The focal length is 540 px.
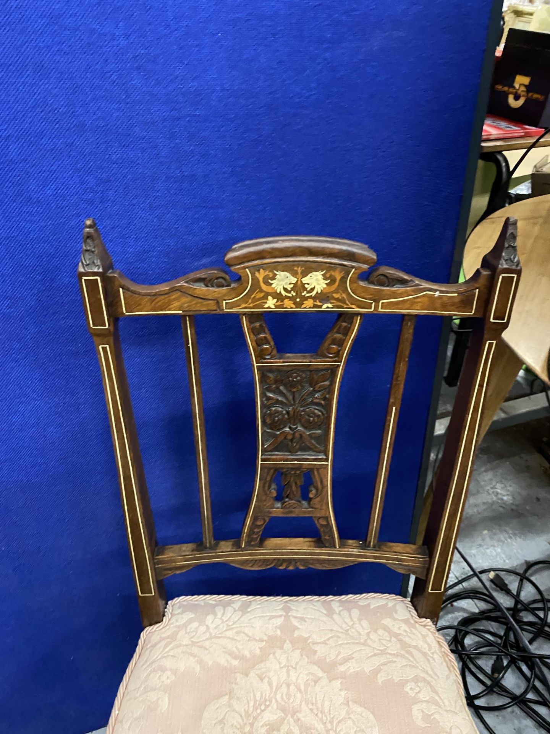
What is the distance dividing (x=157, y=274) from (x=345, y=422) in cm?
41

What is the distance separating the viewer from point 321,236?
27.6 inches

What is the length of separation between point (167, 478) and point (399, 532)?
19.8 inches

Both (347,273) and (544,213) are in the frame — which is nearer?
(347,273)

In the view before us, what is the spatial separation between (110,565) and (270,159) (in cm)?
77

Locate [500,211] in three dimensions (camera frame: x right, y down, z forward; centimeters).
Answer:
(41, -29, 98)

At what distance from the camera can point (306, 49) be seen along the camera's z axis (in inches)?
25.5

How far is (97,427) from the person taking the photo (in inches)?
33.6

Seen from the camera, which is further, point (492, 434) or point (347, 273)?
point (492, 434)

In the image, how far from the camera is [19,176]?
2.16 ft

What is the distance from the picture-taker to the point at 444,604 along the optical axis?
1349 millimetres

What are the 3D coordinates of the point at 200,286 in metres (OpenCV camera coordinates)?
(-0.08, -0.09, 0.61)

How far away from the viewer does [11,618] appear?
979 millimetres

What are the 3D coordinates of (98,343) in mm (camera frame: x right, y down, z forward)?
(-206, -28, 625)

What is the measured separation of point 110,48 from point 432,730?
913 millimetres

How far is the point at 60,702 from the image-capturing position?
1.11m

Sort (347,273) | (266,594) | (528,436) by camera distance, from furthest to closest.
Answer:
(528,436) → (266,594) → (347,273)

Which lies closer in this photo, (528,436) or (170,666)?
(170,666)

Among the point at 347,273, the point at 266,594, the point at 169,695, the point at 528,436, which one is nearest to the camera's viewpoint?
the point at 347,273

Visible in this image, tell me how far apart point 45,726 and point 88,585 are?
39 cm

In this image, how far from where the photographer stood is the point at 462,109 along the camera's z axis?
0.70 metres

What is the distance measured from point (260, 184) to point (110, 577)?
0.77 meters

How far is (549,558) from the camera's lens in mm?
1512
